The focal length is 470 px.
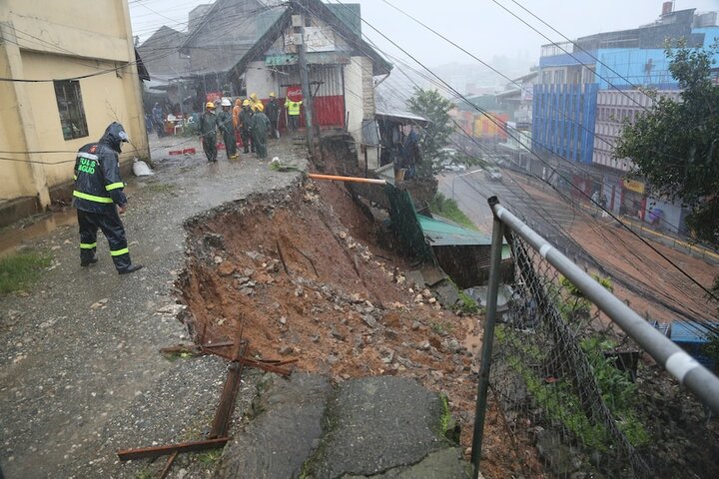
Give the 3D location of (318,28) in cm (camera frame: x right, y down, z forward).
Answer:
(-140, -715, 1603)

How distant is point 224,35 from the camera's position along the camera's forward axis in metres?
28.4

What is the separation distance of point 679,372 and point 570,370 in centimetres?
149

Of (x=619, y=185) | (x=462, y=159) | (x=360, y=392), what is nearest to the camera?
(x=360, y=392)

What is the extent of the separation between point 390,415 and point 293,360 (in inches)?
42.4

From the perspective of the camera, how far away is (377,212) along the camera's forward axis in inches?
493

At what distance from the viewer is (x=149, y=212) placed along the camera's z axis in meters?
7.46

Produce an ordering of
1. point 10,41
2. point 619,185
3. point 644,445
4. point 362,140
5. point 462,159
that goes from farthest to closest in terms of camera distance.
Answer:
1. point 619,185
2. point 462,159
3. point 362,140
4. point 10,41
5. point 644,445

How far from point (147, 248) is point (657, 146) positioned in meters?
8.31

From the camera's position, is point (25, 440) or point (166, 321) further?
point (166, 321)

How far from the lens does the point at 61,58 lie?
8.77 metres

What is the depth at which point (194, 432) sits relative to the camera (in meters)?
2.92

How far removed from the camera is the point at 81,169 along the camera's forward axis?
500 centimetres

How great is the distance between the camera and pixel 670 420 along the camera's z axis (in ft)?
19.5

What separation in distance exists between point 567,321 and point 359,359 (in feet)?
8.10

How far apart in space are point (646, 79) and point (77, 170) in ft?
90.2

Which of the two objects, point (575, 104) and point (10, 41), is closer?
point (10, 41)

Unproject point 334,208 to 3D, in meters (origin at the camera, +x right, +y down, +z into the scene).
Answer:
(-0.61, -0.75, 11.36)

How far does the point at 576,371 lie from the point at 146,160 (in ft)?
38.3

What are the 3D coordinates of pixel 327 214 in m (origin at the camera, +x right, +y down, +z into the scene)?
(-0.66, -0.52, 9.68)

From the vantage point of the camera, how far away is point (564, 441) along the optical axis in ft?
8.79

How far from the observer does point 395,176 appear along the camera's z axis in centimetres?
1468
